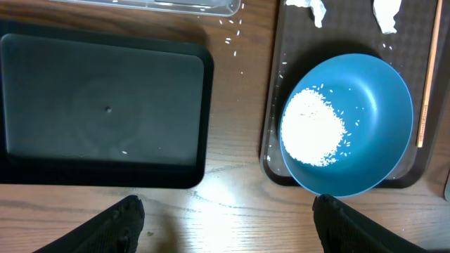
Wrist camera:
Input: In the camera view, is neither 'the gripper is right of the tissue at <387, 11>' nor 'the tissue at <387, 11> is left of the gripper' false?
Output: no
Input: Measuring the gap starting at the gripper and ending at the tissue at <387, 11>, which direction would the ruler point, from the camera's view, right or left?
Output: right
